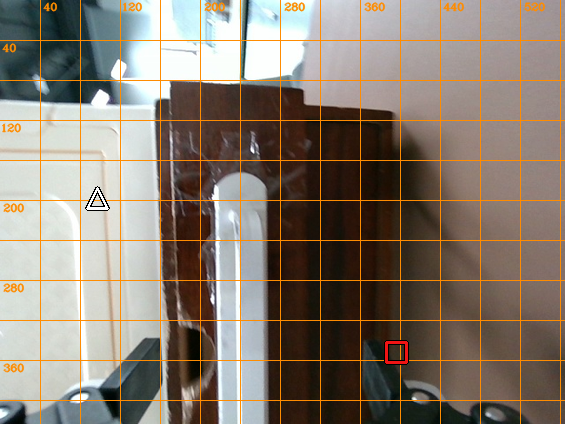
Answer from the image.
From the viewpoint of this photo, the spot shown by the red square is 11 in away.
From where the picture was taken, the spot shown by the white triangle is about 11 in away.
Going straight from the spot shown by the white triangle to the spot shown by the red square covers 11 in.
